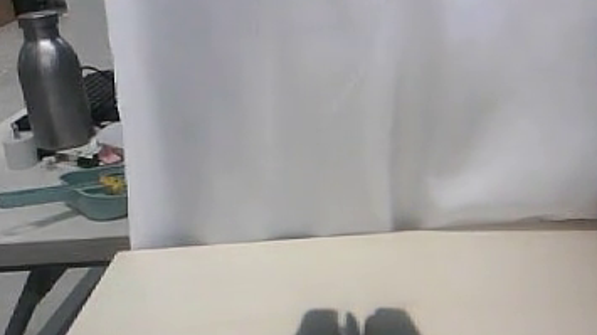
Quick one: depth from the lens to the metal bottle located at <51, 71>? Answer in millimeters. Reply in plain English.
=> From where the picture was taken, the metal bottle located at <51, 71> is about 1064 millimeters away.
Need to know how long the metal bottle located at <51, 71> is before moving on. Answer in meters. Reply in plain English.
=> In real life, the metal bottle located at <51, 71> is about 0.178 meters long.
